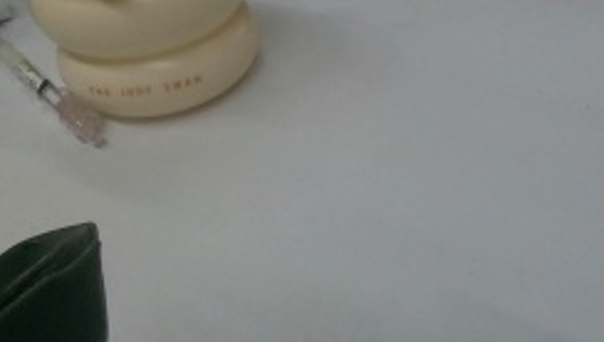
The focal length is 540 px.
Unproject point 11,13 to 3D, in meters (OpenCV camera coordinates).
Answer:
(-0.198, -0.106, 0.377)

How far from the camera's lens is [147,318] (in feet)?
0.61

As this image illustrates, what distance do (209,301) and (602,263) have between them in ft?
0.45

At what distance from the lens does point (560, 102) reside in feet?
0.81

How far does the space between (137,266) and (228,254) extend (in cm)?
3.5

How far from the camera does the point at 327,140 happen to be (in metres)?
0.25

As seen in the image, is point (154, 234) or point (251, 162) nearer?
point (154, 234)

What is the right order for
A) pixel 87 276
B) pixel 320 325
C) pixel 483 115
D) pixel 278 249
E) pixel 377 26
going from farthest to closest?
pixel 377 26 > pixel 483 115 > pixel 278 249 > pixel 320 325 > pixel 87 276

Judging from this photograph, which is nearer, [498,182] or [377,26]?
[498,182]

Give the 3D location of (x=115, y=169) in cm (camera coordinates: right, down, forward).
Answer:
(-8.6, 0.0, 24.8)

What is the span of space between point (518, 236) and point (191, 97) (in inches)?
6.22

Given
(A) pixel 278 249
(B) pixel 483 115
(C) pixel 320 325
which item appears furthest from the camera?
(B) pixel 483 115

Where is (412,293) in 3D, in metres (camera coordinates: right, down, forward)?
(0.038, 0.042, 0.181)

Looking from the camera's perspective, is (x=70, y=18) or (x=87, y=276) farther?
(x=70, y=18)

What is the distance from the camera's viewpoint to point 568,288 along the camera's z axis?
17.5 cm

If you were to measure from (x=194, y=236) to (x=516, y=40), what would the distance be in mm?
199

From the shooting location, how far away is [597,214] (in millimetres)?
197

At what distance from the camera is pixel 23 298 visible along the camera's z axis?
0.206ft

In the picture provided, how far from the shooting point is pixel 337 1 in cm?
34.7

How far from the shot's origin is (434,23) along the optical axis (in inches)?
12.31

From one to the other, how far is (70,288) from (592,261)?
0.567 feet

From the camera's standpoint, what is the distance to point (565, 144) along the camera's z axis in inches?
8.94

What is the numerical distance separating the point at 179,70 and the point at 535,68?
0.17 meters
